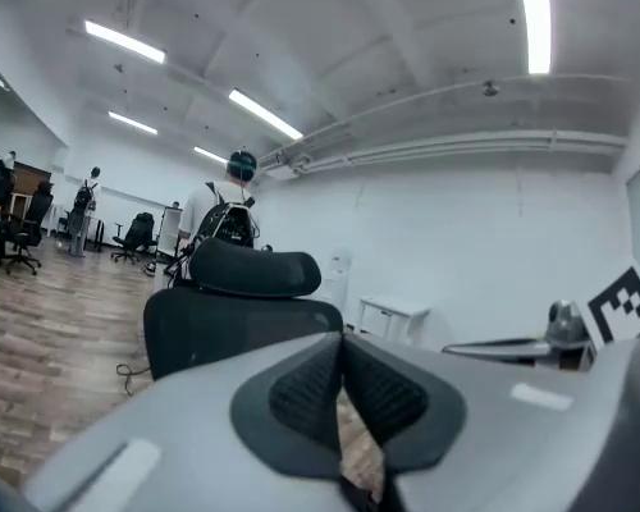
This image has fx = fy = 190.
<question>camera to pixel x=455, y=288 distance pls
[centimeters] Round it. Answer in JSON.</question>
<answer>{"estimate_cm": 207}</answer>
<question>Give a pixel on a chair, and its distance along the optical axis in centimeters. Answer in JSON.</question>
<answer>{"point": [236, 321], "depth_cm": 46}</answer>
